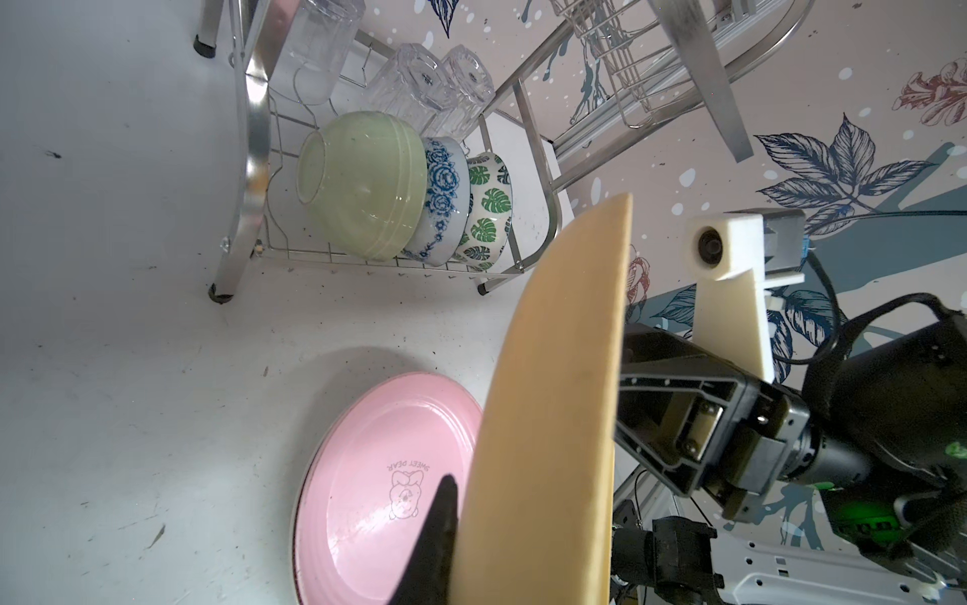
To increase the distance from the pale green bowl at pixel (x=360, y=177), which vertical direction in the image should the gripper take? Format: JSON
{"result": "down"}

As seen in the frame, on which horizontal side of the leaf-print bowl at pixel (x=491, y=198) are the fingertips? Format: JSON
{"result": "left"}

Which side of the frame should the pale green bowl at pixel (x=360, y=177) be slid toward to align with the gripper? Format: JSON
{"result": "right"}

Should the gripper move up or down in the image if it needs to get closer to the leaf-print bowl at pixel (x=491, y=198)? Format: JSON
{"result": "up"}

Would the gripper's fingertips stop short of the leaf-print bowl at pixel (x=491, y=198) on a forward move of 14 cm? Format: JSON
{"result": true}

